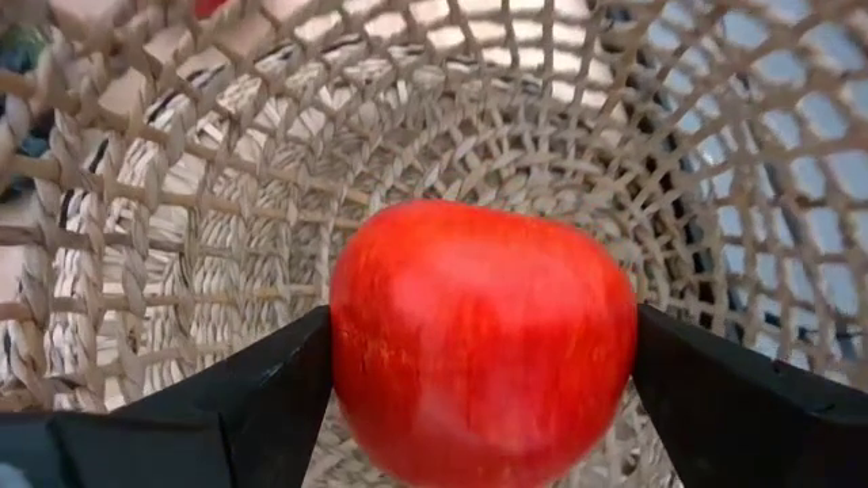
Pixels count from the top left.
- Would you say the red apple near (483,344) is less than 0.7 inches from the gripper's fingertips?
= no
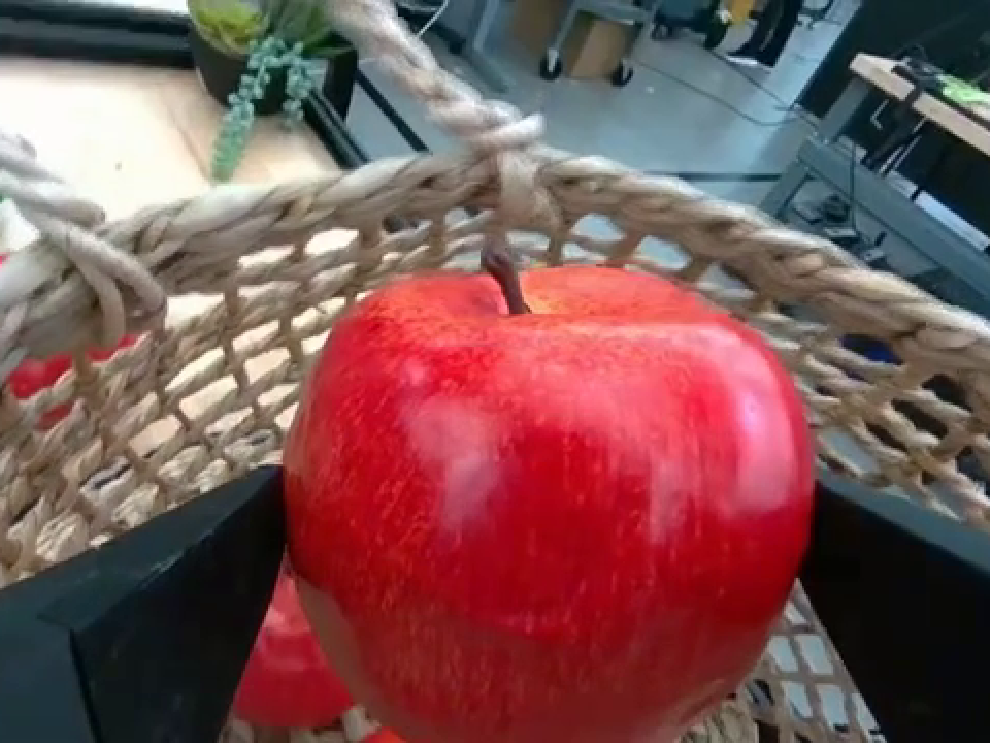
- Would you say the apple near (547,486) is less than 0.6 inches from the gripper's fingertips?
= no
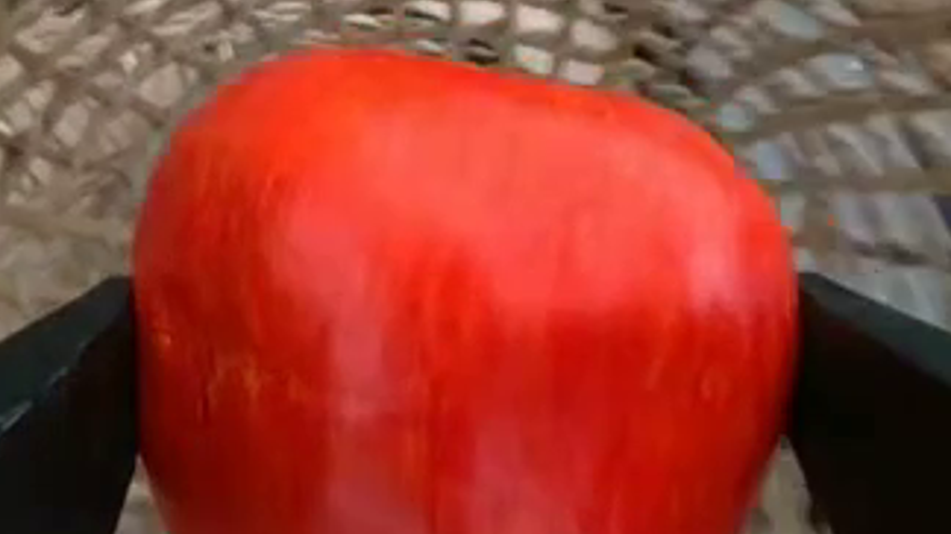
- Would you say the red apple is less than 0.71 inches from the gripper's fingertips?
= no
